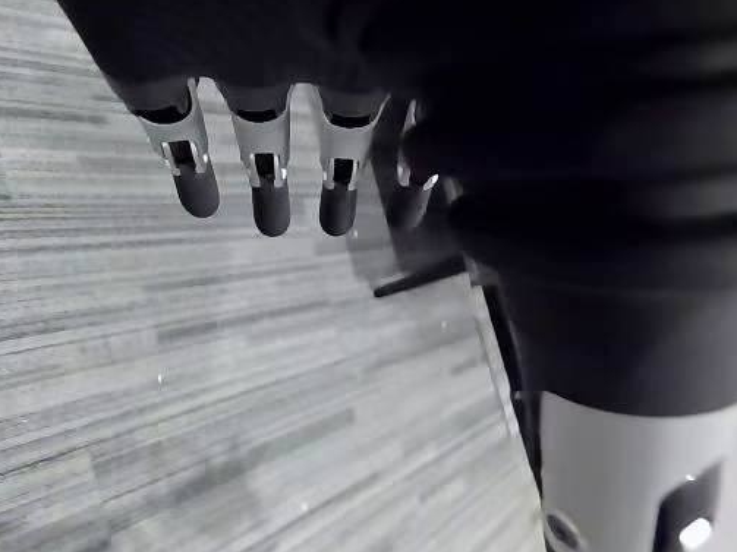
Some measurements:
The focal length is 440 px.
depth reading for point (x=331, y=186)	180mm
point (x=683, y=347) z-depth	66mm
deeper of point (x=229, y=30) and point (x=141, y=542)	Point (x=141, y=542)
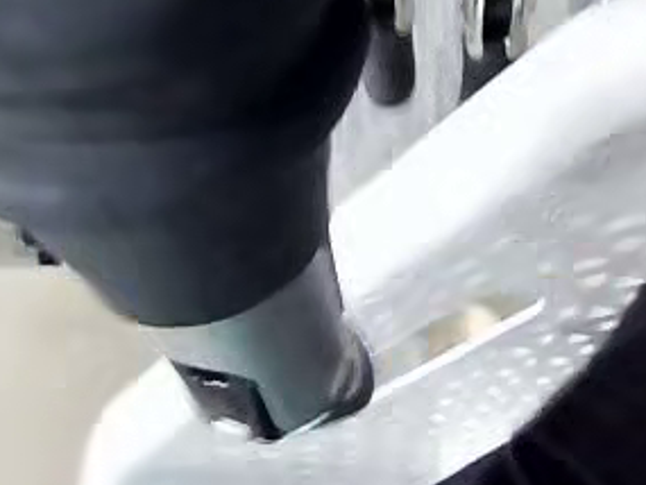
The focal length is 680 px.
depth reading for point (x=527, y=168)	130mm
point (x=293, y=309) z-depth	77mm
deeper of point (x=336, y=291) and point (x=597, y=5)	Point (x=597, y=5)
